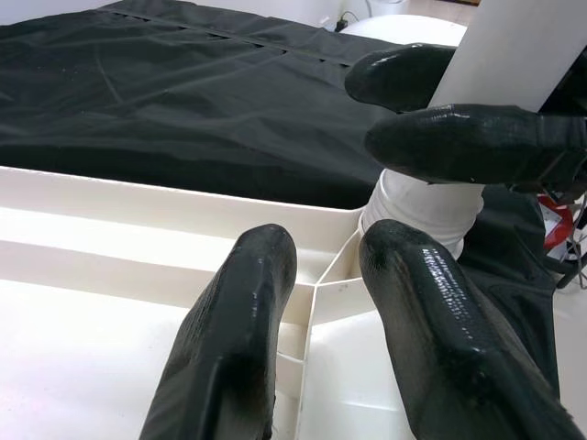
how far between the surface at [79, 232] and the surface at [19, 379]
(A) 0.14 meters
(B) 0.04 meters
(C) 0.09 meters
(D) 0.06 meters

C

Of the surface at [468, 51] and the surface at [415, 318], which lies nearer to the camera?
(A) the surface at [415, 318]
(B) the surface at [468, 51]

A

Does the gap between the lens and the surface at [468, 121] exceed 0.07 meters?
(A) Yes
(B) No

A

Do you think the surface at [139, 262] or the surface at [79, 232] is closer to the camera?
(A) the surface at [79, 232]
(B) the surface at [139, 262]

B

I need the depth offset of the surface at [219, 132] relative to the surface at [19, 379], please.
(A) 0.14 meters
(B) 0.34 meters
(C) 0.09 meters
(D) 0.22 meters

A

